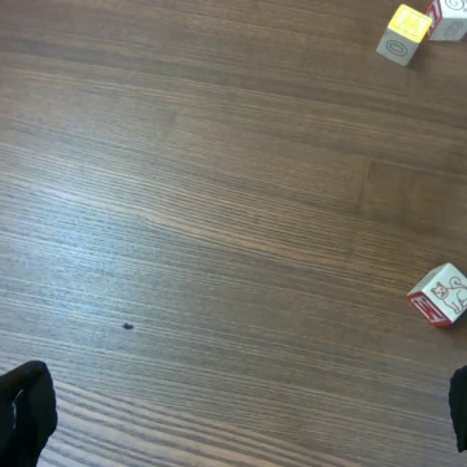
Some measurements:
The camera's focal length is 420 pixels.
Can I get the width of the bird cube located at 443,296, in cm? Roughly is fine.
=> 4 cm
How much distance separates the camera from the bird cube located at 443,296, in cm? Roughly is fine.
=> 28 cm
